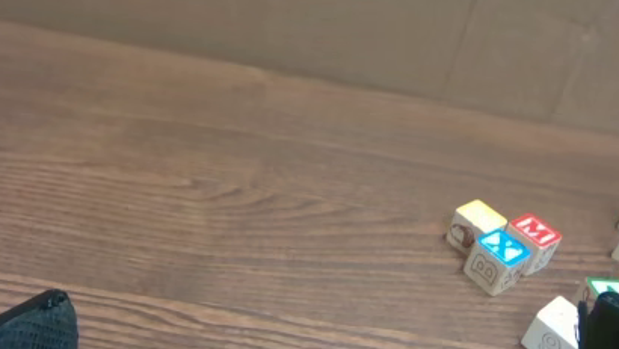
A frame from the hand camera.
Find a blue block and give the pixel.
(498,256)
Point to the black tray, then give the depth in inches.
Not in frame
